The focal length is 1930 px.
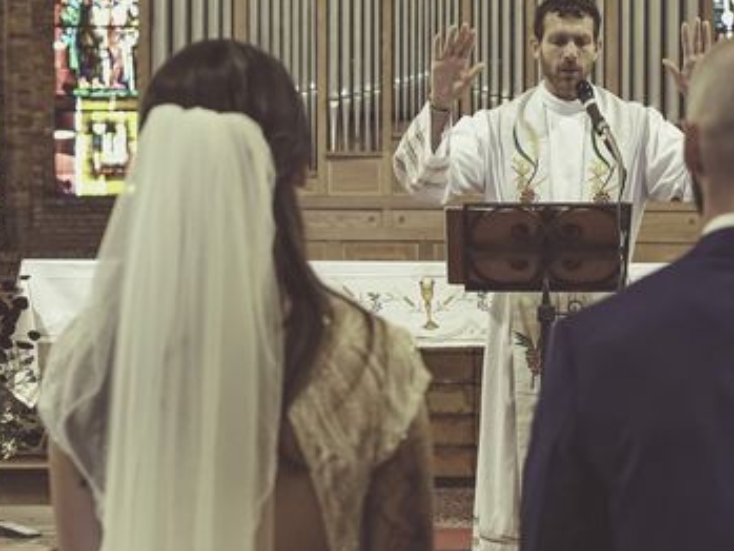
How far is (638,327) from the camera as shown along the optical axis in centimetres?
197

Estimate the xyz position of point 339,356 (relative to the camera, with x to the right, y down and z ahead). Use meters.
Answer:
(-0.03, 0.09, 2.23)

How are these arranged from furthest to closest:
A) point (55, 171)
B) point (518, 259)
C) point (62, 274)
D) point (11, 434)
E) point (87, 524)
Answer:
point (55, 171) → point (62, 274) → point (11, 434) → point (518, 259) → point (87, 524)

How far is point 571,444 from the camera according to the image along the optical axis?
2.01 meters

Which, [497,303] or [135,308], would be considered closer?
[135,308]

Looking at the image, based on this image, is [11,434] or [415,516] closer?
[415,516]

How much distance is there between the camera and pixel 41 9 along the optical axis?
48.7 ft

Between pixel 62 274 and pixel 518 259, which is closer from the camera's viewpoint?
pixel 518 259

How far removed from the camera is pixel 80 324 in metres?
2.31

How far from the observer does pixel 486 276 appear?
4.47m

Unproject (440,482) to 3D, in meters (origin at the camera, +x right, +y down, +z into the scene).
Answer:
(0.34, 0.94, 8.82)

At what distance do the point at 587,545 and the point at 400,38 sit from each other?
902cm

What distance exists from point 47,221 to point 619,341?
12.9 metres

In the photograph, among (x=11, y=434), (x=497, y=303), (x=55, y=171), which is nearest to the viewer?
(x=497, y=303)

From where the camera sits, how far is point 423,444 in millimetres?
2259

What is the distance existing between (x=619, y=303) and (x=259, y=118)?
0.49 metres

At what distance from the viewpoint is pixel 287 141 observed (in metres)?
2.25

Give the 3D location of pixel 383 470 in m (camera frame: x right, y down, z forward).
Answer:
(0.02, 0.23, 2.25)

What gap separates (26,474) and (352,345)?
25.1 ft

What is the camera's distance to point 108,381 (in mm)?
2289

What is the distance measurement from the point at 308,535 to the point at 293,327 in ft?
0.81

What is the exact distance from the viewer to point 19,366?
24.8ft

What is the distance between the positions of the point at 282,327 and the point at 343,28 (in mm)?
8802
